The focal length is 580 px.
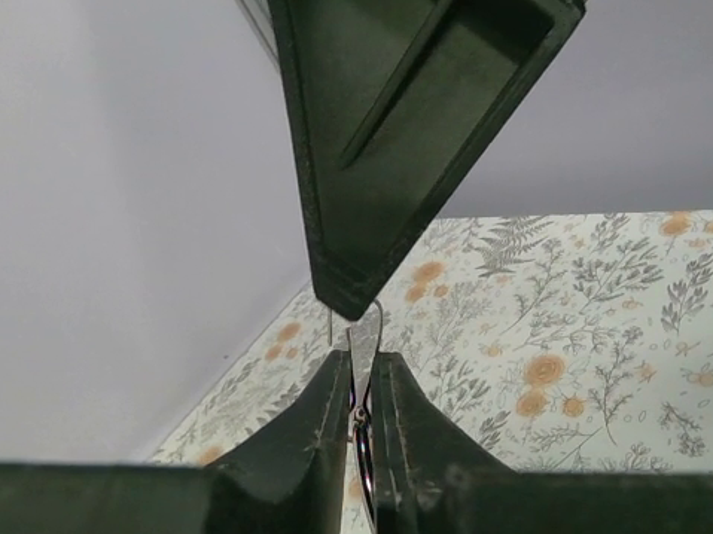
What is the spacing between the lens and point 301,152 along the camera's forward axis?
12.7 centimetres

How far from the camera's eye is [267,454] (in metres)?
0.08

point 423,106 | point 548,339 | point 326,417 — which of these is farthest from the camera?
point 548,339

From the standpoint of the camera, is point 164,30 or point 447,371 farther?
point 164,30

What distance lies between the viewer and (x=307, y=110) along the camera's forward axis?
127mm

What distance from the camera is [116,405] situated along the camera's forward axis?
769mm

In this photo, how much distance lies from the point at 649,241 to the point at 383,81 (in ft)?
1.89

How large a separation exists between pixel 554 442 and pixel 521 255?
28.4 cm

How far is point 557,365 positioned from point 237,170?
551 millimetres

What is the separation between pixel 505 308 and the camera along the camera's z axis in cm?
64.3

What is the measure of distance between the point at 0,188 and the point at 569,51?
0.66 metres

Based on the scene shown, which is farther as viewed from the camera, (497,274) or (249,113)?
(249,113)

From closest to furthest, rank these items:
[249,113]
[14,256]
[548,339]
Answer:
[548,339] < [14,256] < [249,113]

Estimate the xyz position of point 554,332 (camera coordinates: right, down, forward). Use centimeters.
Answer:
(20.0, 6.6, 57.5)

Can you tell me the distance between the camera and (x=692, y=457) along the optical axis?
40.8 centimetres

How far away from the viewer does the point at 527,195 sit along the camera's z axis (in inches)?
31.91

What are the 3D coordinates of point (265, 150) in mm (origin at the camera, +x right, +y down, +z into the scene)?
(-139, -178, 906)

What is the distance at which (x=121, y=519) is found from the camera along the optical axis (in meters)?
0.03

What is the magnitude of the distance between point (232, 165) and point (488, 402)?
1.727 ft

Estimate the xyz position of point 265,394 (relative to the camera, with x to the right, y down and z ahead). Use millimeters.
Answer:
(-117, 166, 746)

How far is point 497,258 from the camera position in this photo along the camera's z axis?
72.6 centimetres

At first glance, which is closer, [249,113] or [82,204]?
[82,204]

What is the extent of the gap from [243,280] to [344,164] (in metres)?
0.78
